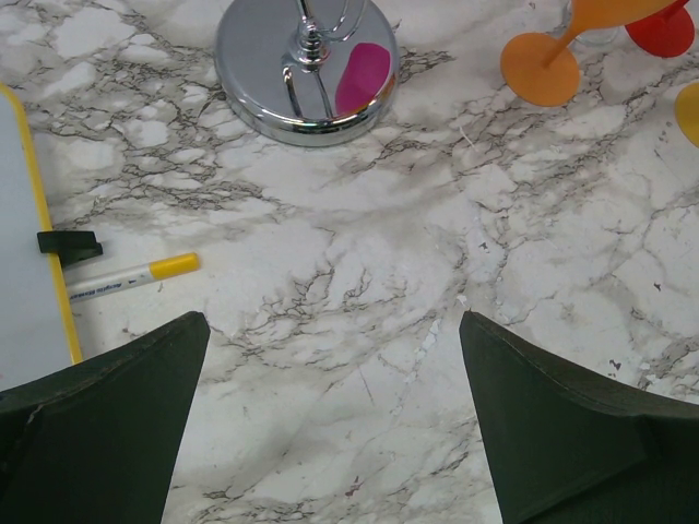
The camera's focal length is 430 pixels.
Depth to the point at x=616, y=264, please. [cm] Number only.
35.0
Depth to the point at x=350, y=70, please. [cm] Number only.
33.2
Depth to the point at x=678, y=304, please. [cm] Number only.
35.0
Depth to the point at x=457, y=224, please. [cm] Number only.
33.7
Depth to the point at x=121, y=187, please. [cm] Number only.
30.6
